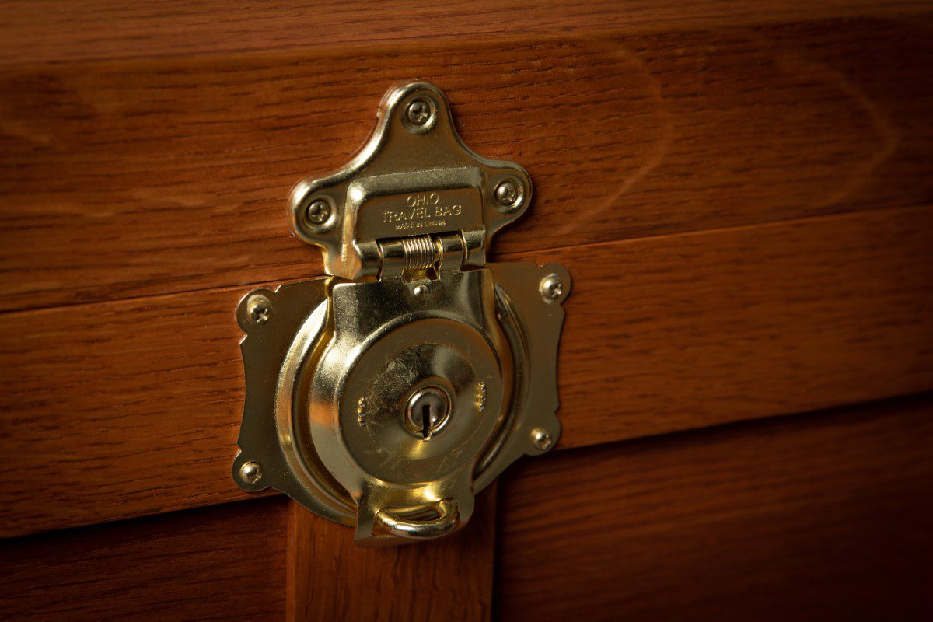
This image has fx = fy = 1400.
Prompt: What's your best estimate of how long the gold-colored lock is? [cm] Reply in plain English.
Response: It comes to about 11.2 centimeters.

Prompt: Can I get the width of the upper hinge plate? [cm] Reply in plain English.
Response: I'd say 5.6 centimeters.

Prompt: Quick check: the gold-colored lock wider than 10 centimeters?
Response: No.

